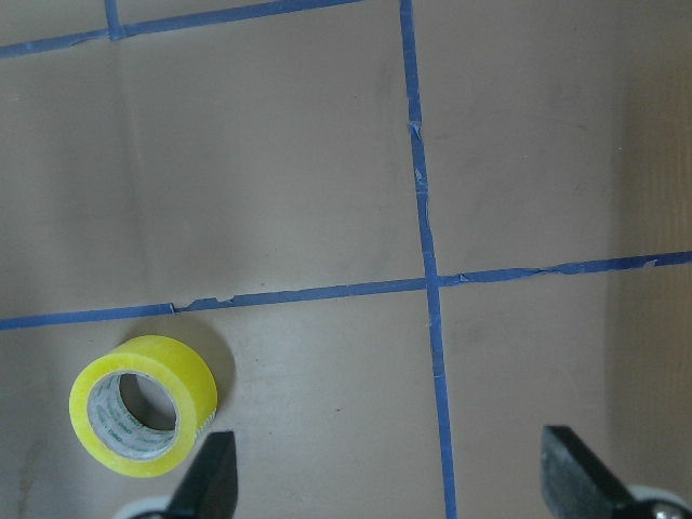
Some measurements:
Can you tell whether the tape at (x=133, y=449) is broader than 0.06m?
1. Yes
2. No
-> 1
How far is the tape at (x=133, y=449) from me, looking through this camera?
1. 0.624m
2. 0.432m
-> 2
